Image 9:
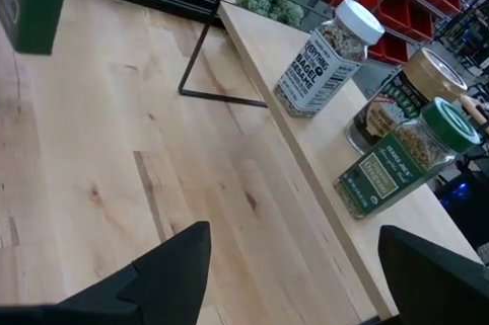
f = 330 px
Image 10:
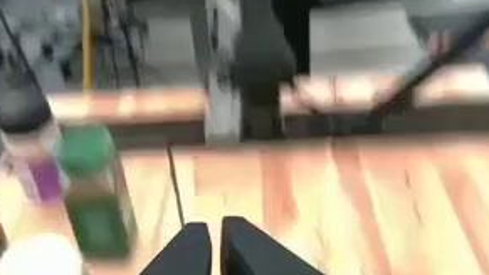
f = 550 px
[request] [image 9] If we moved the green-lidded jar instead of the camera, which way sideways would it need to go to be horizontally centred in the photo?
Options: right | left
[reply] left
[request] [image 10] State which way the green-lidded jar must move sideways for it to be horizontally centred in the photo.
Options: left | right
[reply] right
